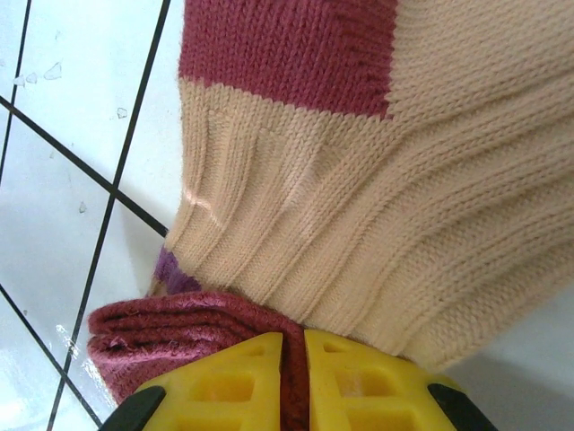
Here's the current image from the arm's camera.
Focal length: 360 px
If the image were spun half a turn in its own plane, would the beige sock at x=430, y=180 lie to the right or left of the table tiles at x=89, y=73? left
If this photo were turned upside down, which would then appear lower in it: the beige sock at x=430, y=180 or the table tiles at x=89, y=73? the table tiles
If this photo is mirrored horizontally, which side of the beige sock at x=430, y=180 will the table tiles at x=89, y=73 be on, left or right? right
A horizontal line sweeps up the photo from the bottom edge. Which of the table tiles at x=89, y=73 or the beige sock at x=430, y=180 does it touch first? the beige sock
